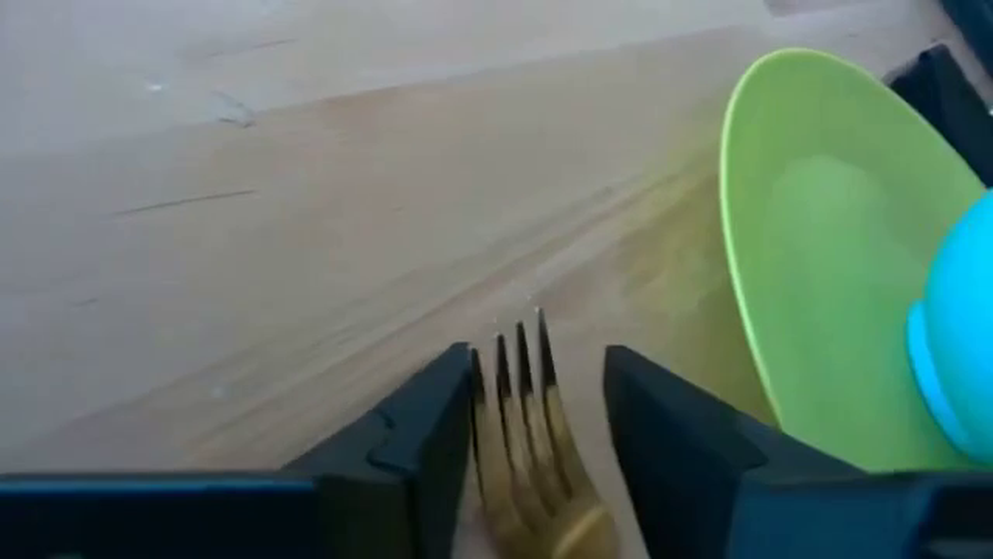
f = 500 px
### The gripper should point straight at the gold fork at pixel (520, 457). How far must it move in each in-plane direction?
Left 0.6 centimetres / down 1.0 centimetres

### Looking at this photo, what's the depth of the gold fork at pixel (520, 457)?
9.8 centimetres

